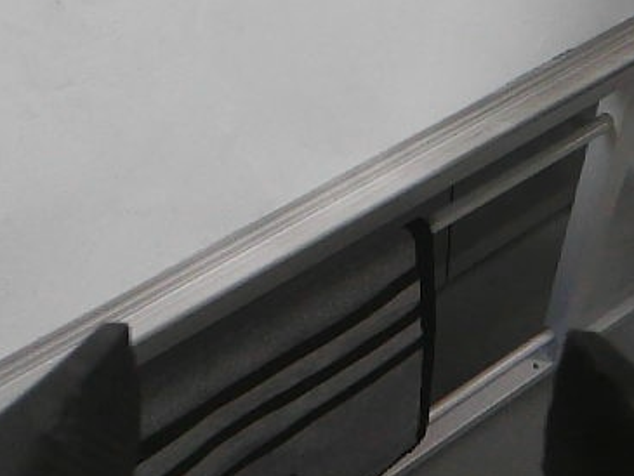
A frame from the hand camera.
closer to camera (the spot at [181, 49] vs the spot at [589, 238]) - the spot at [181, 49]
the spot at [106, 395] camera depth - 100 mm
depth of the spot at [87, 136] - 292 mm
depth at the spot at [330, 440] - 564 mm
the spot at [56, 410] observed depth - 89 mm
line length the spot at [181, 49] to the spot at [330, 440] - 335 mm
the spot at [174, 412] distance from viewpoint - 437 mm
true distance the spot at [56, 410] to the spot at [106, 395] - 11 mm
